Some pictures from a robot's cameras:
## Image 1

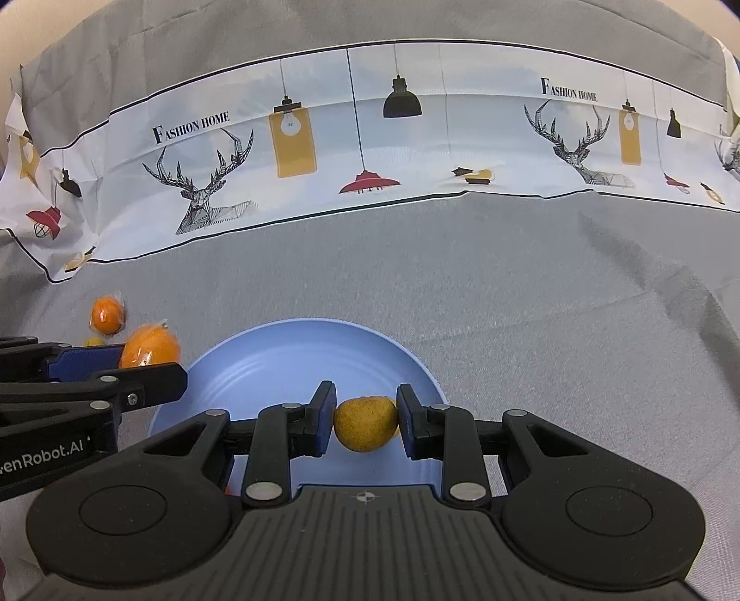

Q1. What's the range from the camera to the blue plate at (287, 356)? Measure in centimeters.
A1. 25.1

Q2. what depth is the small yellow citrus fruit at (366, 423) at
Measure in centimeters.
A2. 12.4

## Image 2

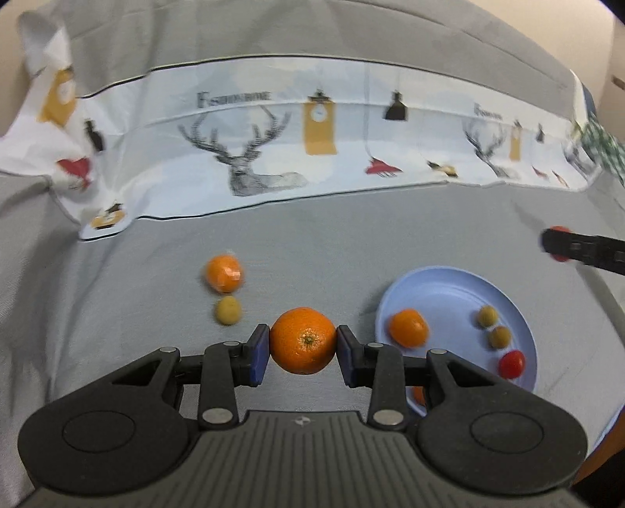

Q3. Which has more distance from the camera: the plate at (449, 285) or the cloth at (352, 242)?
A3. cloth

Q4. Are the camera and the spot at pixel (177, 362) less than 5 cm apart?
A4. No

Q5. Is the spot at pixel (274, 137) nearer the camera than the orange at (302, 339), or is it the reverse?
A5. orange at (302, 339)

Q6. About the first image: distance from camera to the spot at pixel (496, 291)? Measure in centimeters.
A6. 29.1

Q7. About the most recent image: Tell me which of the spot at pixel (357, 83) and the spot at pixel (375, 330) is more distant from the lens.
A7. spot at pixel (357, 83)

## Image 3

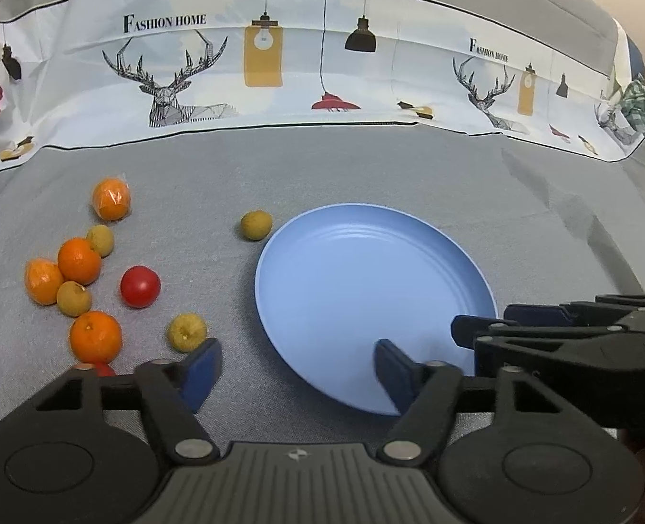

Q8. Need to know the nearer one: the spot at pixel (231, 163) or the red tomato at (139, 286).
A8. red tomato at (139, 286)

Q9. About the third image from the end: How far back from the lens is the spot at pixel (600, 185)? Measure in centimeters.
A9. 43.0

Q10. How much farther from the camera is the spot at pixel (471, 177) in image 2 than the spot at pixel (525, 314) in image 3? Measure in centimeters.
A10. 33.8

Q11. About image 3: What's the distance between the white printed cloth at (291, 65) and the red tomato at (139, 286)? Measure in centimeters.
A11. 44.8

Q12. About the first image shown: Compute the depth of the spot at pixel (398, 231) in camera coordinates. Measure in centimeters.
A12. 36.3

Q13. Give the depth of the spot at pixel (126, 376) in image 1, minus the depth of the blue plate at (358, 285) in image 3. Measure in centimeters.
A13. -17.6

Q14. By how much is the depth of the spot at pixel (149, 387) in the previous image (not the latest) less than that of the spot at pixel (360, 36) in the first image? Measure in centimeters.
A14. 31.9

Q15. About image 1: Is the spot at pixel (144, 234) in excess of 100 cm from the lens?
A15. No

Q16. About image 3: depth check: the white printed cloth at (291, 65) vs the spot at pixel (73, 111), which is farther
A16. white printed cloth at (291, 65)

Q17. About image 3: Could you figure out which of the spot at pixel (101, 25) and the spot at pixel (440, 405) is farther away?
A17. spot at pixel (101, 25)

